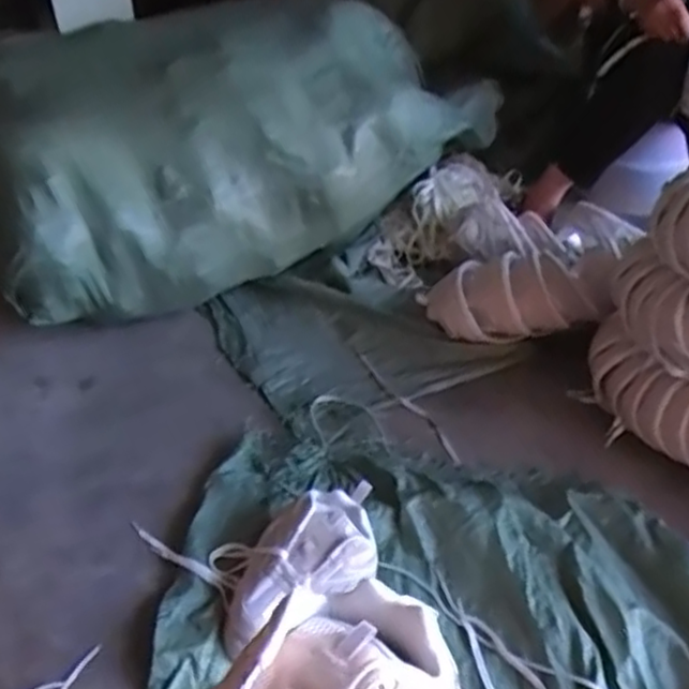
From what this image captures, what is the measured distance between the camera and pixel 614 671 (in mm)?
865

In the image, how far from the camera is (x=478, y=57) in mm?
1543

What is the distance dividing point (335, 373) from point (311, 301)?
16.6 cm

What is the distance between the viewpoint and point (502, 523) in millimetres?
1000

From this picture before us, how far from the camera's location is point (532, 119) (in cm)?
172.8

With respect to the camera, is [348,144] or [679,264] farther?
[348,144]

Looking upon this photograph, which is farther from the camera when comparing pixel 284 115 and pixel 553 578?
pixel 284 115

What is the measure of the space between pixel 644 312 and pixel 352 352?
46.7 centimetres

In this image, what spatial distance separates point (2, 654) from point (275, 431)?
46.1cm

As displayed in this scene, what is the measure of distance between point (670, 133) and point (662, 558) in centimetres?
78.1

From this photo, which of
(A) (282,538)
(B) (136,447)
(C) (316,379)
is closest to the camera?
(A) (282,538)

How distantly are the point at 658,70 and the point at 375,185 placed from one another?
50.6 cm

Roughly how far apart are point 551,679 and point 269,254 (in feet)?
2.57

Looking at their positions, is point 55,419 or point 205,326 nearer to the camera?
point 55,419

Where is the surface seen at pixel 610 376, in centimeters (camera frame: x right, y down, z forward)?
(41.6, 5.1, 119.6)

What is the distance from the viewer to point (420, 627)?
1.403 feet

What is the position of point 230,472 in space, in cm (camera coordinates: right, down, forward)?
(-16.3, 18.3, 107.5)

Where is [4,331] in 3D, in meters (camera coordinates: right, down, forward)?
(-0.553, -0.021, 1.220)

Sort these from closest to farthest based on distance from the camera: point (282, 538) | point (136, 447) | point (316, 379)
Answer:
point (282, 538) → point (136, 447) → point (316, 379)

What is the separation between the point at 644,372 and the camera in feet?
3.75

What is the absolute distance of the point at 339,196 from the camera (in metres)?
1.27

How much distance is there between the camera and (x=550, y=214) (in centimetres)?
152.2

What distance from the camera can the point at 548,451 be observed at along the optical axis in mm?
1161
